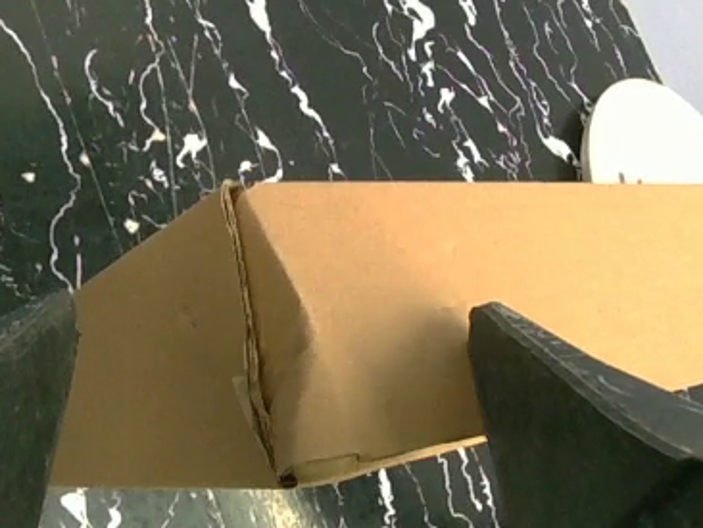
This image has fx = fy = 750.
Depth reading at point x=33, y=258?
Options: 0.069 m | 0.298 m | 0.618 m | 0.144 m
0.298 m
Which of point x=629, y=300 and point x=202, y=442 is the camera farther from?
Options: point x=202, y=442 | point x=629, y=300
point x=629, y=300
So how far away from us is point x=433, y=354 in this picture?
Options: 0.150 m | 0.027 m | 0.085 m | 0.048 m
0.150 m
